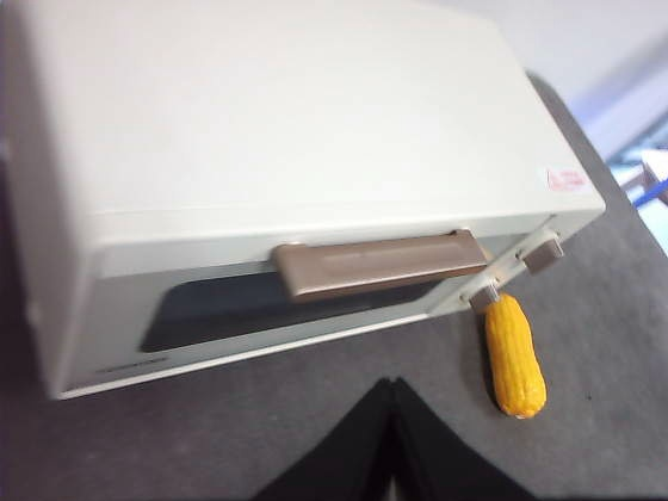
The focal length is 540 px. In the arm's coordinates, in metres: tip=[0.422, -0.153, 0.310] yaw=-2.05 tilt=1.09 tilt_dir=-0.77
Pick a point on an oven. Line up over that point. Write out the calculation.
Oven: pixel (298, 143)
Going straight down, the gripper lands: below the picture
Gap right in the picture ≈ -0.014 m
Gap up in the picture ≈ 0.179 m
Picture right, in the arm's axes = (cos(yaw), sin(yaw)) = (cos(-2.05), sin(-2.05)) = (-0.461, -0.887)
Picture up, in the arm's axes = (-sin(yaw), cos(yaw)) = (0.887, -0.461)
Move = gap right × picture right + gap up × picture up = -0.014 × (-0.461, -0.887) + 0.179 × (0.887, -0.461) = (0.165, -0.070) m
Goal = tip + move = (0.422, -0.153) + (0.165, -0.070) = (0.587, -0.223) m
Length of the move = √(0.165² + (-0.070)²) = 0.179 m
Already lined up (within 0.02 m)? 0.179 ≥ 0.02, so no
